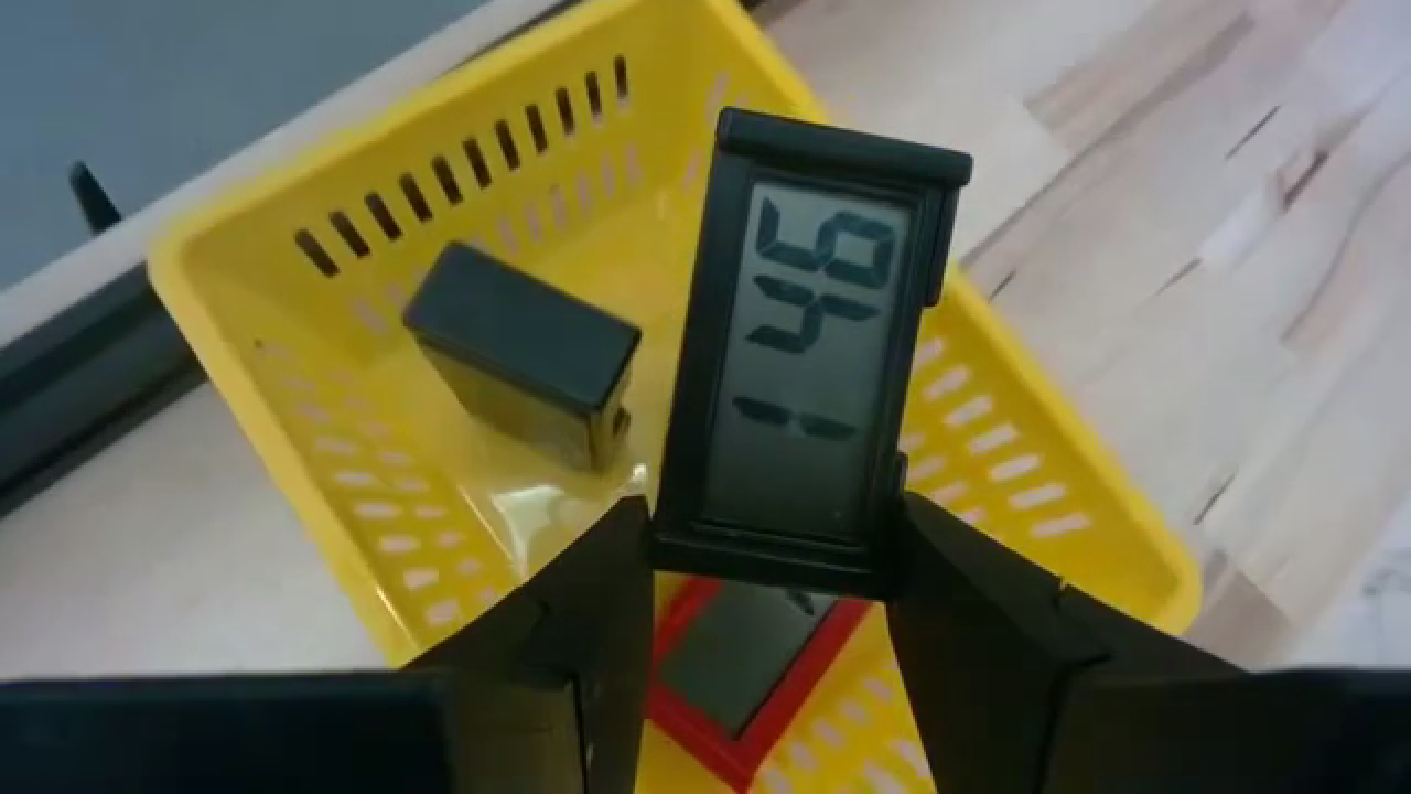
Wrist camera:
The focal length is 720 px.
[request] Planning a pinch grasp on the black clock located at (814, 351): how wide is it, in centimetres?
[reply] Something like 3.0 centimetres.
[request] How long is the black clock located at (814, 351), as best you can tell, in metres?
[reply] 0.060 metres end to end.
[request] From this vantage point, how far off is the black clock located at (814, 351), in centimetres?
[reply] Roughly 9.5 centimetres.
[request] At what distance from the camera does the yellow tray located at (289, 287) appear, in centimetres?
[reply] Its depth is about 13.3 centimetres.
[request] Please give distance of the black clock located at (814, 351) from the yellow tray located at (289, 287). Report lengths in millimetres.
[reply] Around 101 millimetres.
